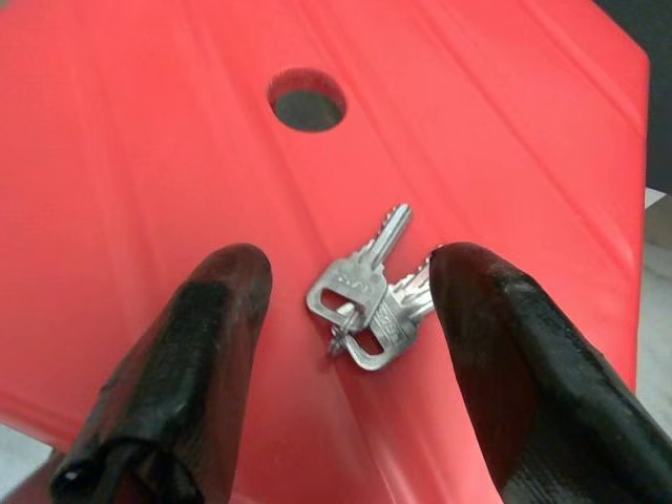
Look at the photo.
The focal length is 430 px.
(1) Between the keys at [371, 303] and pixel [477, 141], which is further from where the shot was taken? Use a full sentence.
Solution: Of the pair pixel [477, 141] and the keys at [371, 303], the one farther out is pixel [477, 141].
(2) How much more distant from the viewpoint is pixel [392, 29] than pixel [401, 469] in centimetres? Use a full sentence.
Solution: The front-to-back separation from pixel [401, 469] back to pixel [392, 29] is 7 cm.
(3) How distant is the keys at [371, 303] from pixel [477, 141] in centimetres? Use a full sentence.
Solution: Pixel [477, 141] and the keys at [371, 303] sit about 8 cm from each other.
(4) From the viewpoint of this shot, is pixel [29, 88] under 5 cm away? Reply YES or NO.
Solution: NO
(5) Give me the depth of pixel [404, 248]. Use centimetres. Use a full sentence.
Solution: The camera is separated from pixel [404, 248] by 13 cm.
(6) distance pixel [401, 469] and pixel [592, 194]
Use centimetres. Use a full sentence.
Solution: The distance separating pixel [401, 469] and pixel [592, 194] is roughly 11 cm.
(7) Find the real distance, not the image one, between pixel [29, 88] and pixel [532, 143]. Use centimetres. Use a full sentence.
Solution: A string stretched from pixel [29, 88] to pixel [532, 143] would measure 17 cm.
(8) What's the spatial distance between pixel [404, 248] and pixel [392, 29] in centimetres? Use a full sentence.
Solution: The 3D distance between pixel [404, 248] and pixel [392, 29] comes to 10 cm.
